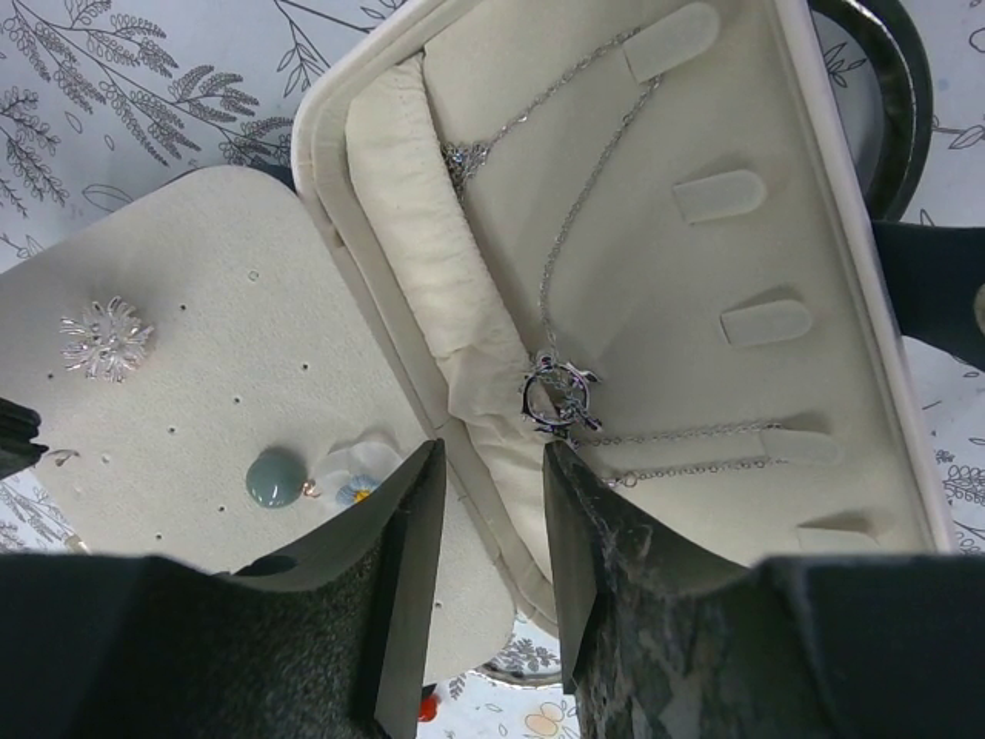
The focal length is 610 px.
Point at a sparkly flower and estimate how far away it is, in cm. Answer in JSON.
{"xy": [108, 350], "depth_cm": 14.8}
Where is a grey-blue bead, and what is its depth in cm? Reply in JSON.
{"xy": [274, 478], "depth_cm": 15.6}
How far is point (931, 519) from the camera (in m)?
0.112
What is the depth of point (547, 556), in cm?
17.0
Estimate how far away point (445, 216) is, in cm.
13.6
